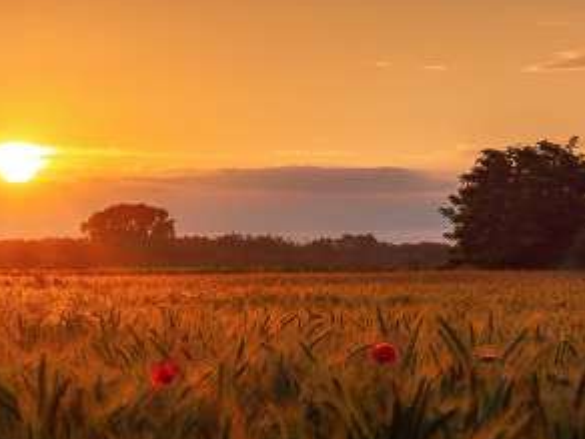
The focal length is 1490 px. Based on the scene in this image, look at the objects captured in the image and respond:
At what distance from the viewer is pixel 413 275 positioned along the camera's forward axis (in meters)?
40.6

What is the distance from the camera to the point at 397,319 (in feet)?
26.4

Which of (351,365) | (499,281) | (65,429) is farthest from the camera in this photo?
(499,281)

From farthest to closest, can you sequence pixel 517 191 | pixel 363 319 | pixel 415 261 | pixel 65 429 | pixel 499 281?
pixel 415 261, pixel 517 191, pixel 499 281, pixel 363 319, pixel 65 429

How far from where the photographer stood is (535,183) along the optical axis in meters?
54.2

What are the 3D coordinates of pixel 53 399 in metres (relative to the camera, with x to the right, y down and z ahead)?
(-0.71, 0.54, 4.58)

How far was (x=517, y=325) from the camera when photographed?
8526 mm

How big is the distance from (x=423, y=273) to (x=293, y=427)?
40090 millimetres

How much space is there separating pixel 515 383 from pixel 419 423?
2.83ft

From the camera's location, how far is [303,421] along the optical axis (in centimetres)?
417

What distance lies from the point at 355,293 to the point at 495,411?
1680 cm

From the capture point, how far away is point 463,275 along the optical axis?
132 ft

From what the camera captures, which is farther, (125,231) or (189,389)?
(125,231)

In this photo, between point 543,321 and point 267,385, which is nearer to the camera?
point 267,385

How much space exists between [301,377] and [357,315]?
4.38 meters

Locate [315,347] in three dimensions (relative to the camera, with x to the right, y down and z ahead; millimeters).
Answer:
(101, 544, 6399)

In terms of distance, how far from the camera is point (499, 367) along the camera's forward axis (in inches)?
230

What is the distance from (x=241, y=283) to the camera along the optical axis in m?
31.3

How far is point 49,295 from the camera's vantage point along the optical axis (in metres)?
19.3

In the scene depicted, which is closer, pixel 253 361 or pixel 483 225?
pixel 253 361

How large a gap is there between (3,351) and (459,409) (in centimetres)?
302

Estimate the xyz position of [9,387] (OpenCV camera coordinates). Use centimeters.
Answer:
(-89, 53, 482)

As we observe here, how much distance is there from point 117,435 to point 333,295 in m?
16.0
